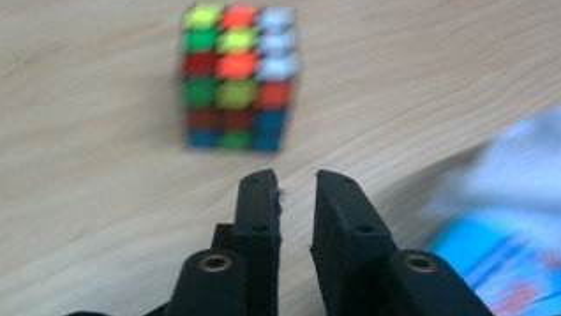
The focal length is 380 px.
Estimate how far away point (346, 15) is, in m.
0.311
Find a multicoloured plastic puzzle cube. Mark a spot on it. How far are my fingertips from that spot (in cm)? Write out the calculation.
Where the fingertips would meet: at (292, 216), depth ≈ 11.4 cm
Multicoloured plastic puzzle cube: at (239, 69), depth ≈ 18.1 cm
Forward = object depth - fingertip depth = 18.1 - 11.4 = 6.7 cm
Right of the fingertips ≈ -1.9 cm
Down from the fingertips ≈ -6.5 cm
Straight-line distance = sqrt(forward^2 + right^2 + down^2) = sqrt(6.7^2 + (-1.9)^2 + (-6.5)^2) = 9.5 cm
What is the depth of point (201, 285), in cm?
6.7
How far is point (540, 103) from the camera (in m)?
0.274
